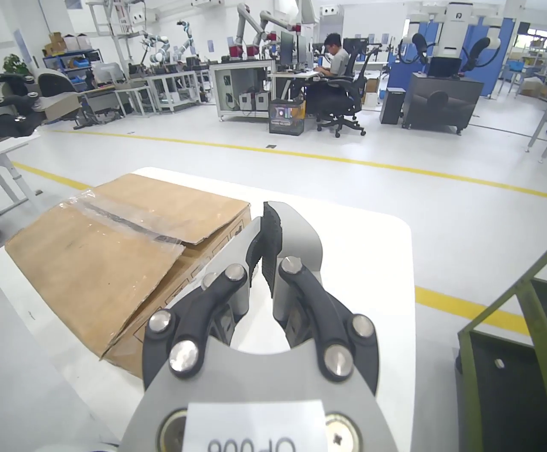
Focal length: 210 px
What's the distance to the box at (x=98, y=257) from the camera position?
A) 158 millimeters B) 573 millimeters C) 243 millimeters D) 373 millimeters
C
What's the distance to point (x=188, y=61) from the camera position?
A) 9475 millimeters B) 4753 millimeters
B
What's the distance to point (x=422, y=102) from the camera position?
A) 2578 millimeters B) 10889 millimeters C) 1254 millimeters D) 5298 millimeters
A
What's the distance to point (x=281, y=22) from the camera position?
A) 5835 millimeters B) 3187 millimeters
B
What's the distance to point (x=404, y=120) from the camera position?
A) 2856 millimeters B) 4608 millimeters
A
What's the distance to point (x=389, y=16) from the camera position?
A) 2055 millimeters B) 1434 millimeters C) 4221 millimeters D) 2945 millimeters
C
